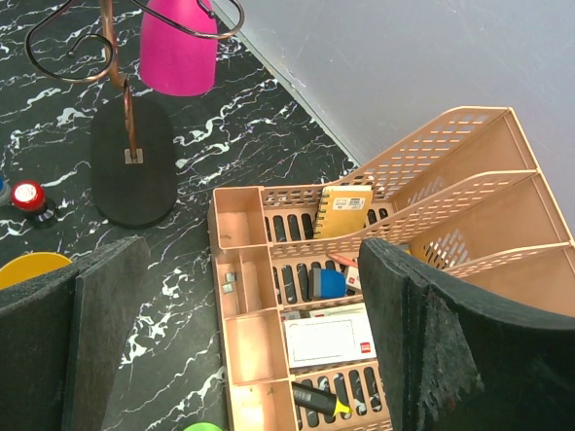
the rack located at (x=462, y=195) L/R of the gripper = right
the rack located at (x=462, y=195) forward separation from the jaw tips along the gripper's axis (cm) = 20
